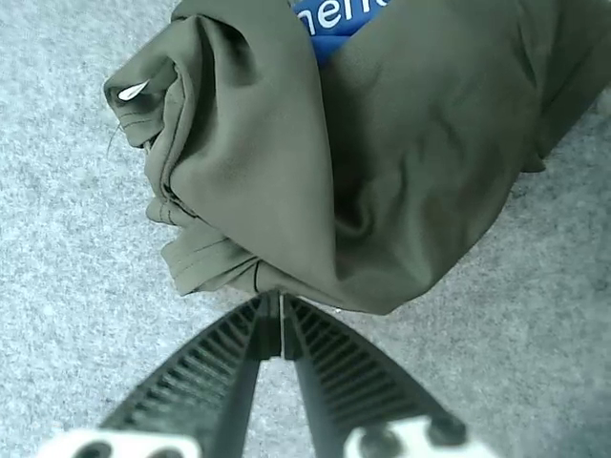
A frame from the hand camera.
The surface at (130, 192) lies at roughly 29.0 cm from the camera.
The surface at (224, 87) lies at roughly 17.5 cm from the camera.
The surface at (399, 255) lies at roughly 18.7 cm from the camera.
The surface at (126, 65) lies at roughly 22.3 cm from the camera.
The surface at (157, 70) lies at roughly 19.5 cm from the camera.
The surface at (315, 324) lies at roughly 11.7 cm from the camera.
